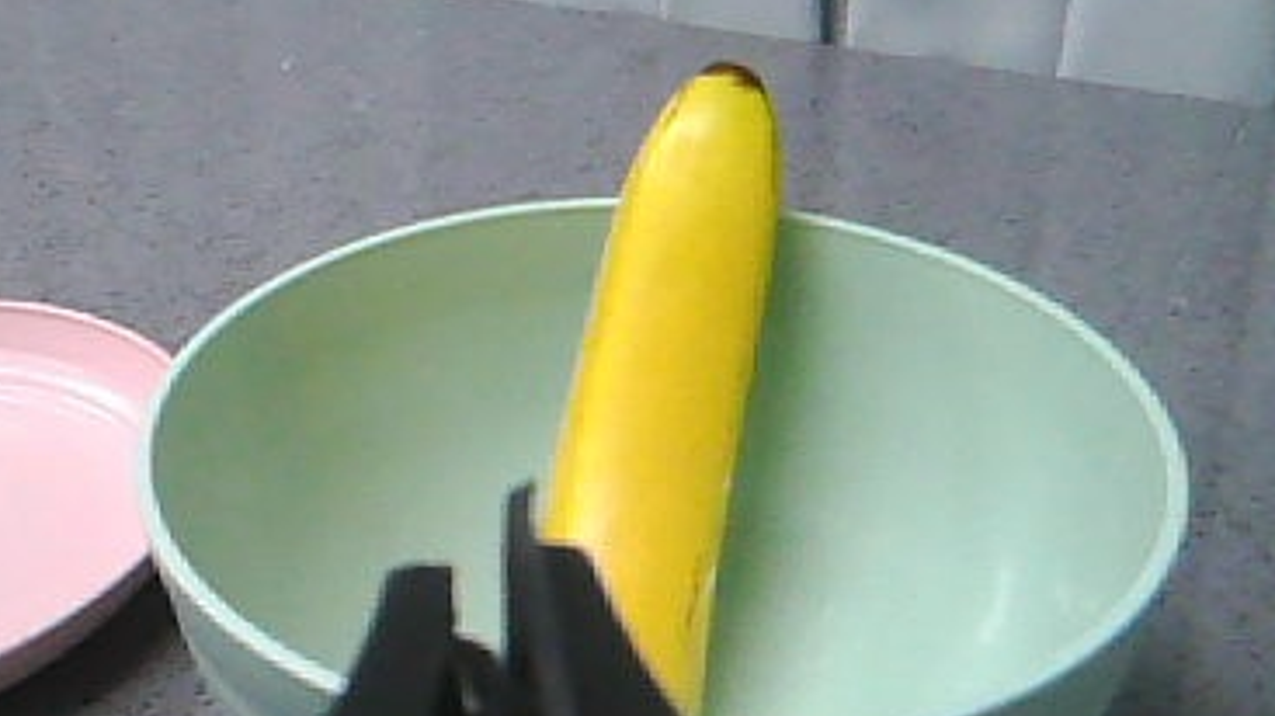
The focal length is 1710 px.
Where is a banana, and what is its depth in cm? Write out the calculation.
Location: (668, 345)
Opposite edges: (579, 373), (744, 399)
Size in pixels = sqrt((744 - 579)^2 + (399 - 373)^2) = 167 px
Actual size ≈ 3.7 cm
Distance from the camera = focal length * actual size / size in pixels = 1710 * 3.7 / 167 = 37.9 cm
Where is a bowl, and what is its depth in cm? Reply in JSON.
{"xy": [964, 484], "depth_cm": 38.6}
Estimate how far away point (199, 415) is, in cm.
35.7
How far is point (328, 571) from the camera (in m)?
0.387
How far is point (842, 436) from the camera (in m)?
0.413
